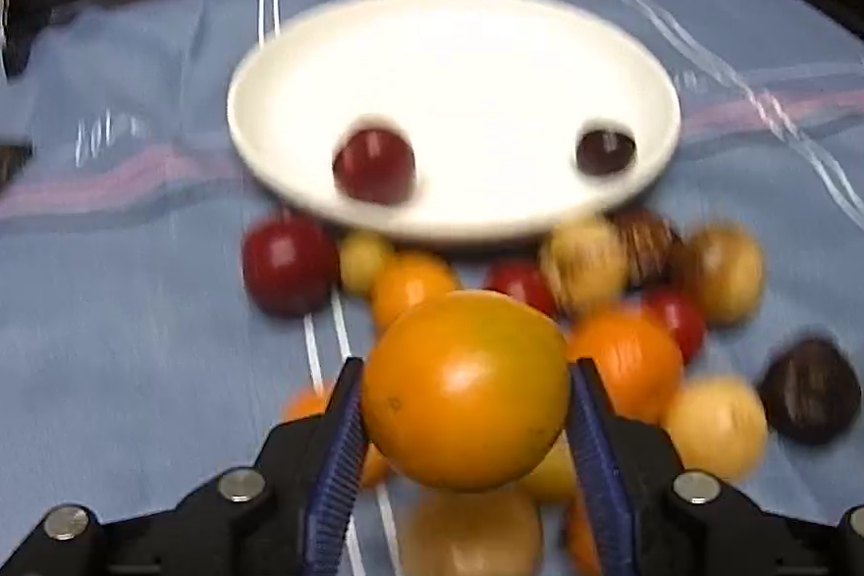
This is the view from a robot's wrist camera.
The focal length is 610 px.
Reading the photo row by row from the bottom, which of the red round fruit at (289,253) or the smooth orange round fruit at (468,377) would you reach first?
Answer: The smooth orange round fruit
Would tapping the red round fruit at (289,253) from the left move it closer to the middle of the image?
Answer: Yes
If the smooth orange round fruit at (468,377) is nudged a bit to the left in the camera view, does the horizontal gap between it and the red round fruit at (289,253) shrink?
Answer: Yes
